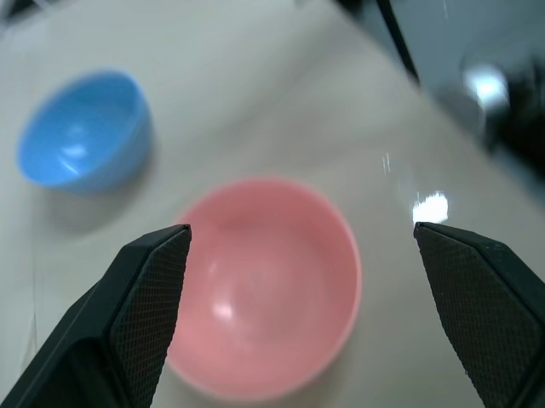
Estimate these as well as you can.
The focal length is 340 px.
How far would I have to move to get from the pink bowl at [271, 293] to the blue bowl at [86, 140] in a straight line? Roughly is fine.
My estimate is 0.27 meters.

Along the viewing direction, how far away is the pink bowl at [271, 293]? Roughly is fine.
I'd estimate 0.25 meters.

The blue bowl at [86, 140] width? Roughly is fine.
The blue bowl at [86, 140]: about 0.13 meters.

